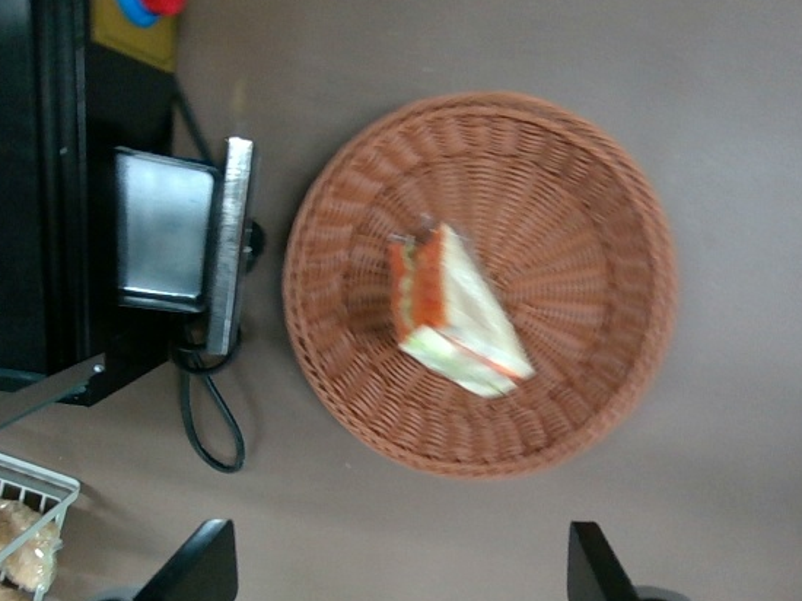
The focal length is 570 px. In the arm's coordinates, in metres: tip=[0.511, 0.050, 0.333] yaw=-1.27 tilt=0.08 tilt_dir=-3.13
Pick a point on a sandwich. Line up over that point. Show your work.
Sandwich: pixel (451, 312)
Where the gripper would land: (435, 351)
Gap right in the picture ≈ 0.011 m
Gap up in the picture ≈ 0.026 m
Picture right, in the arm's axes = (cos(yaw), sin(yaw)) = (cos(-1.27), sin(-1.27)) = (0.296, -0.955)
Picture up, in the arm's axes = (-sin(yaw), cos(yaw)) = (0.955, 0.296)
Move = gap right × picture right + gap up × picture up = 0.011 × (0.296, -0.955) + 0.026 × (0.955, 0.296) = (0.028, -0.003) m
Goal = tip + move = (0.511, 0.050) + (0.028, -0.003) = (0.539, 0.047) m
Length of the move = √(0.028² + (-0.003)²) = 0.028 m
Lined up before moving (within 0.02 m)? 0.028 ≥ 0.02, so no
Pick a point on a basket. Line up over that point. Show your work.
Basket: pixel (591, 282)
Where the gripper would land: (435, 351)
Gap right in the picture ≈ 0.124 m
Gap up in the picture ≈ 0.031 m
Picture right, in the arm's axes = (cos(yaw), sin(yaw)) = (cos(-1.27), sin(-1.27)) = (0.296, -0.955)
Picture up, in the arm's axes = (-sin(yaw), cos(yaw)) = (0.955, 0.296)
Move = gap right × picture right + gap up × picture up = 0.124 × (0.296, -0.955) + 0.031 × (0.955, 0.296) = (0.066, -0.109) m
Goal = tip + move = (0.511, 0.050) + (0.066, -0.109) = (0.577, -0.059) m
Length of the move = √(0.066² + (-0.109)²) = 0.127 m
Lined up before moving (within 0.02 m)? 0.127 ≥ 0.02, so no
